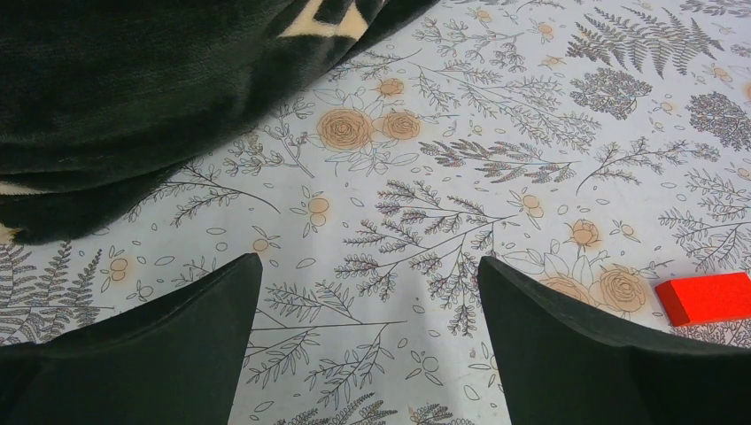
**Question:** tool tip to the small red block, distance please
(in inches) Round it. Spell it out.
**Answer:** Eight inches.

